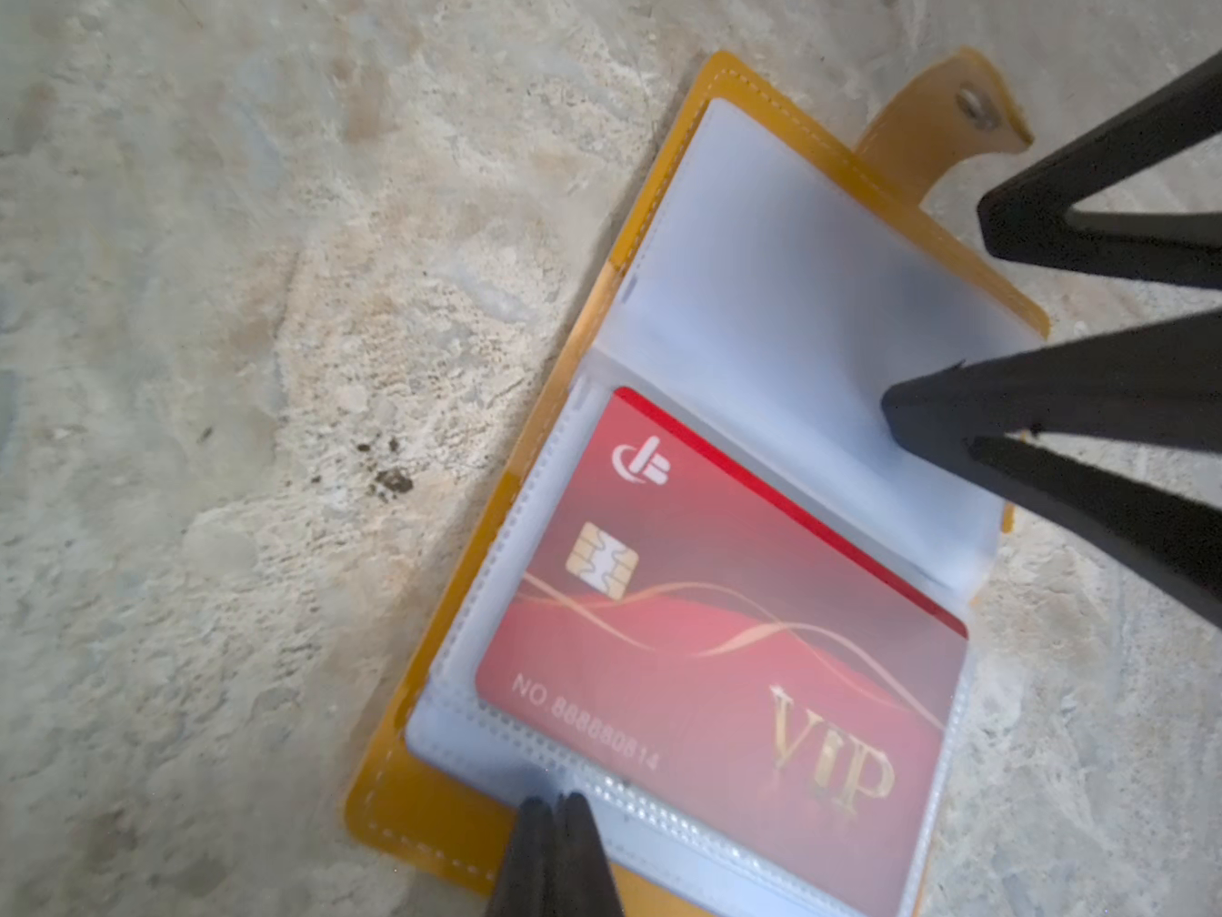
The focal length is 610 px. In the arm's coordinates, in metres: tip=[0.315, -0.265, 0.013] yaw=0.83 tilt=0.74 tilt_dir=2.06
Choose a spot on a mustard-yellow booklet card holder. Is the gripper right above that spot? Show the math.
Mustard-yellow booklet card holder: pixel (415, 829)
Going straight down, the gripper lands at: (531, 817)
Gap right in the image: about -0.019 m
Gap up in the image: about 0.002 m
Image right, in the arm's axes = (cos(yaw), sin(yaw)) = (cos(0.83), sin(0.83)) = (0.675, 0.738)
Image up, in the arm's axes = (-sin(yaw), cos(yaw)) = (-0.738, 0.675)
Move = gap right * image right + gap up * image up = -0.019 * (0.675, 0.738) + 0.002 * (-0.738, 0.675) = (-0.014, -0.013) m
Target = tip + move = (0.315, -0.265) + (-0.014, -0.013) = (0.301, -0.278) m
Distance to move = sqrt((-0.014)^2 + (-0.013)^2) = 0.019 m
Lined up (within 0.02 m)? 0.019 < 0.02, so yes
